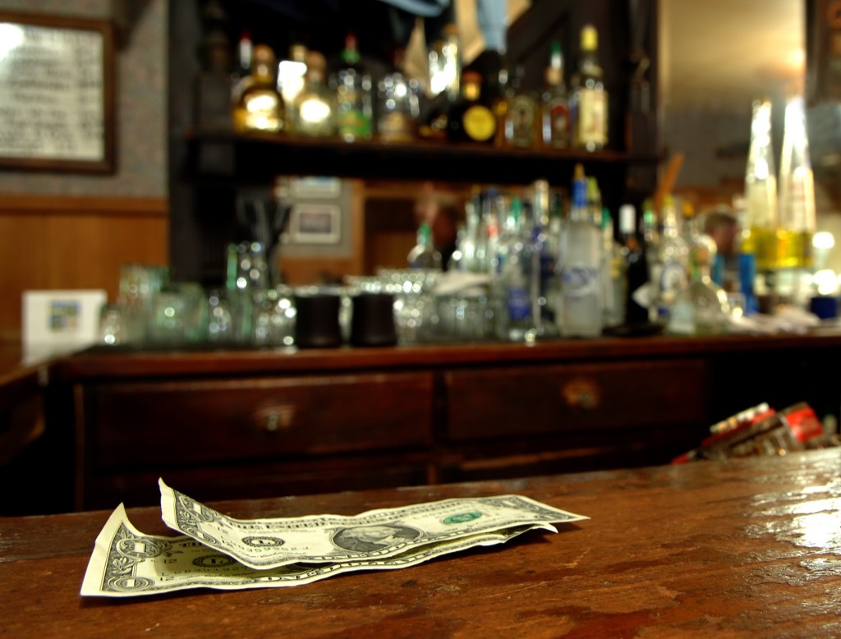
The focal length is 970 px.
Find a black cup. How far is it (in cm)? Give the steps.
Pixel: (317, 319)
Endpoints: (315, 291), (319, 347)
Size in the image = sqrt((319 - 315)**2 + (347 - 291)**2) = 56 px
Actual size ~ 9.5 cm
Distance from the camera = focal length * actual size / size in the image = 970 * 9.5 / 56 = 164.6 cm
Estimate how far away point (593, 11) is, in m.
2.23
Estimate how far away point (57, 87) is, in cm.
189.7
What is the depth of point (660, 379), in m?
1.78
